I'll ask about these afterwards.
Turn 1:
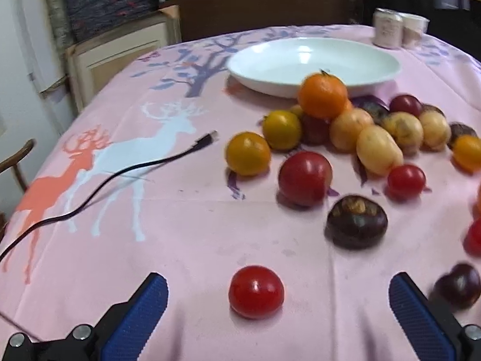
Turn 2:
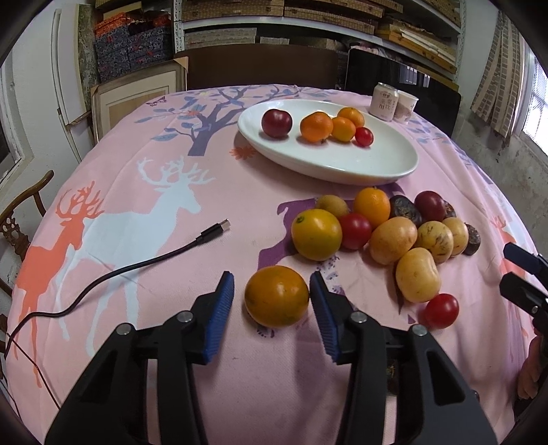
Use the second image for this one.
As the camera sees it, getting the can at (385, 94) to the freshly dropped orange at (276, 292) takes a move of 0.267 m left, 0.343 m down and 0.264 m back.
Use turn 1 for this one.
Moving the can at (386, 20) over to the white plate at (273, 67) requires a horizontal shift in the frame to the left.
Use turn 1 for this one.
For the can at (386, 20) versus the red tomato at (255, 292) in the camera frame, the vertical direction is up.
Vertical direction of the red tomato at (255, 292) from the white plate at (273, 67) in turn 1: down
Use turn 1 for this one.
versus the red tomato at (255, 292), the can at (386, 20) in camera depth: farther
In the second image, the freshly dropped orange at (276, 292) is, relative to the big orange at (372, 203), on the left.
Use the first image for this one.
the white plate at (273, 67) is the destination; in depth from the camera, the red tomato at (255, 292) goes farther
